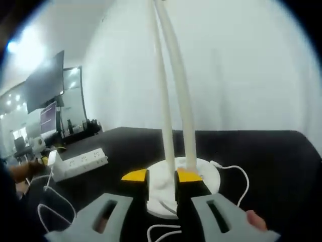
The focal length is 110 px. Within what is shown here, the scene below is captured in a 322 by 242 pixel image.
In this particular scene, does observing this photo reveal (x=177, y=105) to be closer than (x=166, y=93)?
No

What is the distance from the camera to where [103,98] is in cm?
109.3

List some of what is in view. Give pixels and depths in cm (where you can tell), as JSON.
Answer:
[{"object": "loose white cable", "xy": [247, 182]}, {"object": "power strip", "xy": [80, 161], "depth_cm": 22.5}]

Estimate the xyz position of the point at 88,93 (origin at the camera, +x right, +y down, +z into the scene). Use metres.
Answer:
(-1.452, -0.569, 1.679)

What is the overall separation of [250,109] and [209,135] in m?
0.18

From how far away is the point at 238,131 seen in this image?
1.049ft

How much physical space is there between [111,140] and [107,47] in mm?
1007

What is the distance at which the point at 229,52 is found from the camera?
0.27 m

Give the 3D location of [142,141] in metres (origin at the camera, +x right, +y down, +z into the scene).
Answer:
(-0.082, 0.081, 0.430)

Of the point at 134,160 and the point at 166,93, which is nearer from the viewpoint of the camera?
the point at 166,93

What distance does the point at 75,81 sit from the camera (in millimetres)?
2026

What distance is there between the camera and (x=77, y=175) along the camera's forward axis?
19.7 centimetres

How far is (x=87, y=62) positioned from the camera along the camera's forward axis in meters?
1.51

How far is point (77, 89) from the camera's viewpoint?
2.09 metres

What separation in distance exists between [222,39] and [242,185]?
1.457 ft

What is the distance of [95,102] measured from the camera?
1.38 metres

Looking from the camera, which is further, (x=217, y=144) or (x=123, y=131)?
(x=123, y=131)

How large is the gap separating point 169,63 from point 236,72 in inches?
11.82
